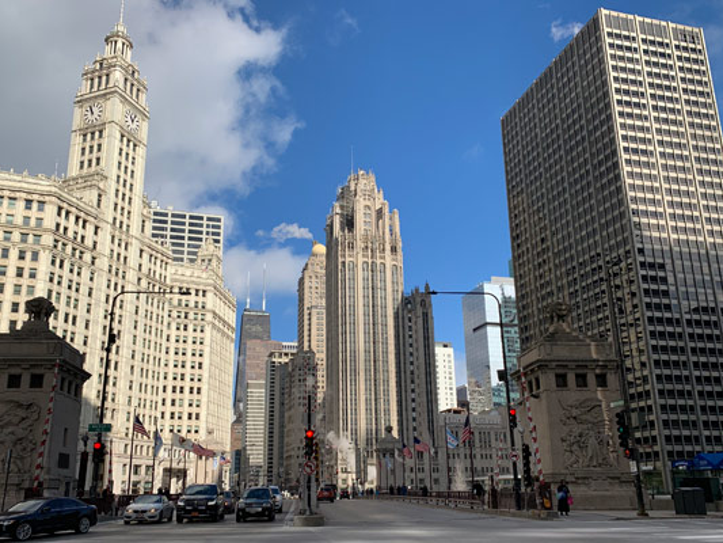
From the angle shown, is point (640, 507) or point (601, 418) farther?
point (601, 418)

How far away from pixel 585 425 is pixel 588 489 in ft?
11.9

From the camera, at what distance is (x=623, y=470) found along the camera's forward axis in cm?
3946

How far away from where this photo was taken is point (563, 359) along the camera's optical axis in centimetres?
4076

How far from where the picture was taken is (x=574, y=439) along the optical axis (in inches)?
1556

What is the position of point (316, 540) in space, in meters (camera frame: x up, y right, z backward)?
(-7.57, -1.26, -18.69)

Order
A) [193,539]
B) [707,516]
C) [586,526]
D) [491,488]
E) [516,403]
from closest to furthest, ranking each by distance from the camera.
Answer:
[193,539] → [586,526] → [707,516] → [491,488] → [516,403]

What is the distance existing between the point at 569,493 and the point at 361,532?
57.8 feet

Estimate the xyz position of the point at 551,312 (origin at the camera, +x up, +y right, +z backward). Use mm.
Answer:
(-2781, 12774, -44924)

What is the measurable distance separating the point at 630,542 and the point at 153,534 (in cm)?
1554

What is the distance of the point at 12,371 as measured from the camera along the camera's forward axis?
40.6 m

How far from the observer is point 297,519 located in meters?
28.2

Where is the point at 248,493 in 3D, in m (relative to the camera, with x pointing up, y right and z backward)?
(-11.18, -5.68, -33.46)

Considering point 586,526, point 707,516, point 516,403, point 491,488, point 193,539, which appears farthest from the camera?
point 516,403

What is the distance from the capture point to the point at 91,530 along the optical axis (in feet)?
91.1

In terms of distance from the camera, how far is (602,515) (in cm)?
3379

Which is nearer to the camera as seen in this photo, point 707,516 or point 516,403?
point 707,516

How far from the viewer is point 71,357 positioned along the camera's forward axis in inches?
1710

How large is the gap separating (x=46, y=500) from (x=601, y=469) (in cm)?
2978

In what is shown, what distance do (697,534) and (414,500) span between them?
5207cm

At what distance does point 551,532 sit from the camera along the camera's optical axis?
21.4 meters

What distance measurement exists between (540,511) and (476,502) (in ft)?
52.0

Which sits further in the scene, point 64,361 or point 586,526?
point 64,361
